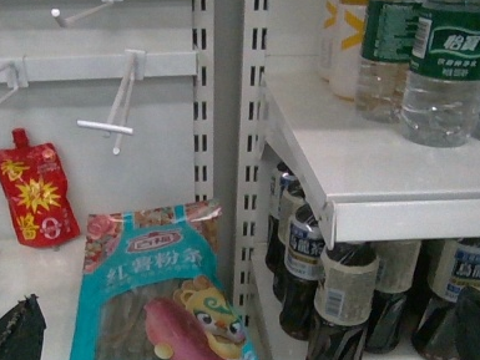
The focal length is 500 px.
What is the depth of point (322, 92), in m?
0.596
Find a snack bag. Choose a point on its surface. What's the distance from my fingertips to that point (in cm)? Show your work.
Where the fingertips would meet: at (243, 322), depth ≈ 10.0 cm
Snack bag: at (30, 171), depth ≈ 70.6 cm
Ahead = object depth - fingertip depth = 70.6 - 10.0 = 60.6 cm
Right of the fingertips ≈ -24.6 cm
Down from the fingertips ≈ -7.6 cm
Straight-line distance = sqrt(ahead^2 + right^2 + down^2) = sqrt(60.6^2 + (-24.6)^2 + (-7.6)^2) = 65.8 cm
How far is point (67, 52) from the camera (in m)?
0.634
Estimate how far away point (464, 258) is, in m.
0.539
